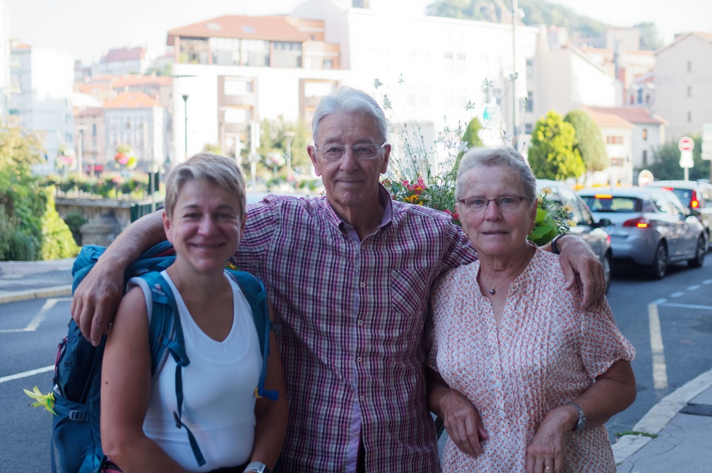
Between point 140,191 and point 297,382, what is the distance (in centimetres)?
4431

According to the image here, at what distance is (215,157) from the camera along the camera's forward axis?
2.30m

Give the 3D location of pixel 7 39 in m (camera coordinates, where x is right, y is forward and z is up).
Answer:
(-26.71, 60.81, 15.10)

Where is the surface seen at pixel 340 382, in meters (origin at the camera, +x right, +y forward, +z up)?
(-0.06, 2.77, -0.51)

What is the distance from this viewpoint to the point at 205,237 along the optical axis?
2.21 metres

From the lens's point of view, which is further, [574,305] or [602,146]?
[602,146]

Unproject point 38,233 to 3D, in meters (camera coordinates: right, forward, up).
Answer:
(-8.36, 20.91, 0.07)

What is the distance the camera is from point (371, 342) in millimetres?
2791

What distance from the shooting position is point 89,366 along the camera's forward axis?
220 centimetres

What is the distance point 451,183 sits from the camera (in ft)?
13.1

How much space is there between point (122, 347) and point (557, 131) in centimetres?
4509

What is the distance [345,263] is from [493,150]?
652 mm

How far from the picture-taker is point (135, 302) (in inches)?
84.7

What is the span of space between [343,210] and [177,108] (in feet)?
246

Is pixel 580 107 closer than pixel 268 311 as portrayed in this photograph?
No

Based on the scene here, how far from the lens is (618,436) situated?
586 cm

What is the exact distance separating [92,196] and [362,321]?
42711 millimetres

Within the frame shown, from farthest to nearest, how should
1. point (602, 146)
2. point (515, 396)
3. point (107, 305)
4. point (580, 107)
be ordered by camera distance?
point (580, 107)
point (602, 146)
point (515, 396)
point (107, 305)

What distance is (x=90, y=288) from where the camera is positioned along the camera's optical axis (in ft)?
7.09

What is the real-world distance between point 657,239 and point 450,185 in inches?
475

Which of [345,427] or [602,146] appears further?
[602,146]

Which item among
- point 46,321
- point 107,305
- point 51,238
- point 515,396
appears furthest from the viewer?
point 51,238

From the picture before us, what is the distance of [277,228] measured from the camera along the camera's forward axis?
288 cm
